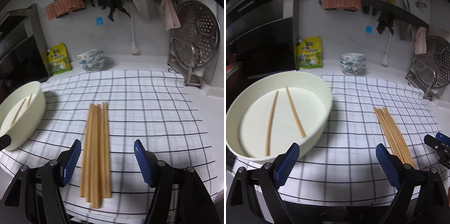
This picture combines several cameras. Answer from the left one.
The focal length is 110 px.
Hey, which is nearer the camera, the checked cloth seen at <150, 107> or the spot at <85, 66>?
the checked cloth seen at <150, 107>
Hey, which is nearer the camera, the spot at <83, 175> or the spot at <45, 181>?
the spot at <45, 181>
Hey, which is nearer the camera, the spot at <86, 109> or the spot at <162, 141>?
the spot at <162, 141>
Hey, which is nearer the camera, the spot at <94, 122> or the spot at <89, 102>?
the spot at <94, 122>
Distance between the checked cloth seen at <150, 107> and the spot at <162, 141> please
4.0 inches
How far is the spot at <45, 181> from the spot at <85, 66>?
17.5 inches
